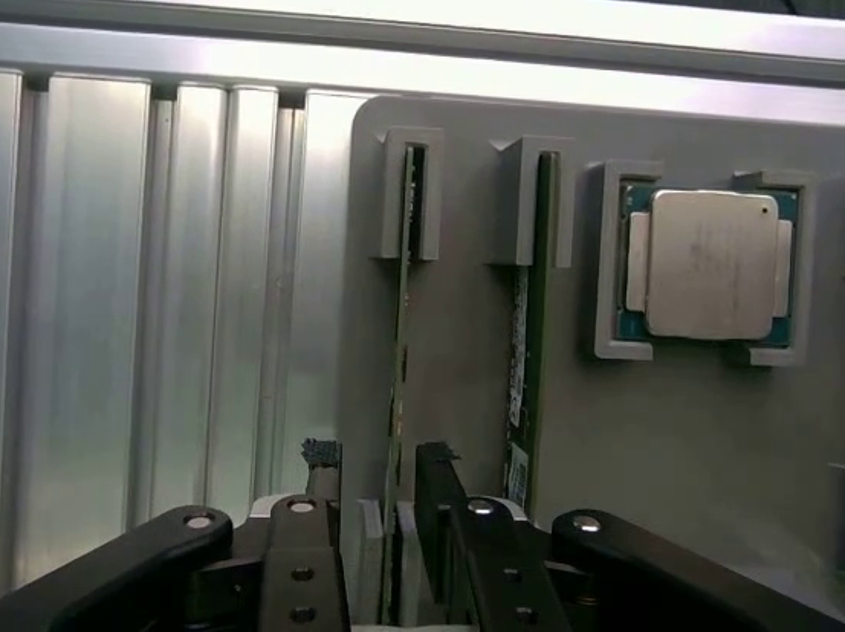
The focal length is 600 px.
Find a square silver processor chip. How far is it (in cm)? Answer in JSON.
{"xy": [711, 289], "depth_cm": 17.3}
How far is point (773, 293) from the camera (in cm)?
17.4
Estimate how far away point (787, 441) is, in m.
0.189
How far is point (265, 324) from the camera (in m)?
0.189
